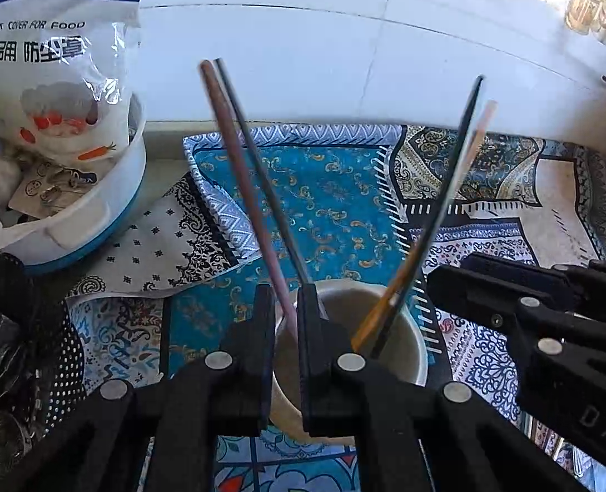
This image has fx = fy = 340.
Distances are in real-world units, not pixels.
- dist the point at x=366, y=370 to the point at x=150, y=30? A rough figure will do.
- 304 mm
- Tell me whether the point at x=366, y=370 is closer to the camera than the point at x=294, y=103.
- yes
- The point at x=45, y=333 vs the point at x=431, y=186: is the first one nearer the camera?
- yes
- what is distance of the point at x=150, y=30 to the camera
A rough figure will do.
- 233 mm
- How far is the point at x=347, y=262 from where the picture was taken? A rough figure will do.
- 307 mm
